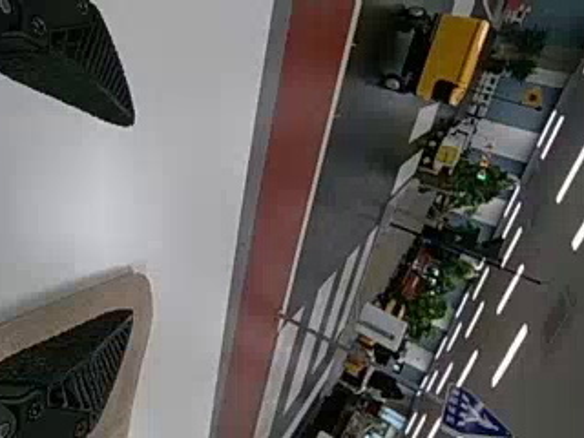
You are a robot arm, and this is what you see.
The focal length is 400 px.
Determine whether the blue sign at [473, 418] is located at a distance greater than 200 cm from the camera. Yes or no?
yes
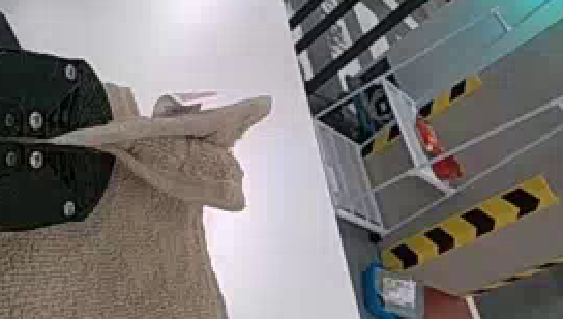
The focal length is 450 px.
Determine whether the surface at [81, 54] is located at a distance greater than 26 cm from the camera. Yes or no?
yes
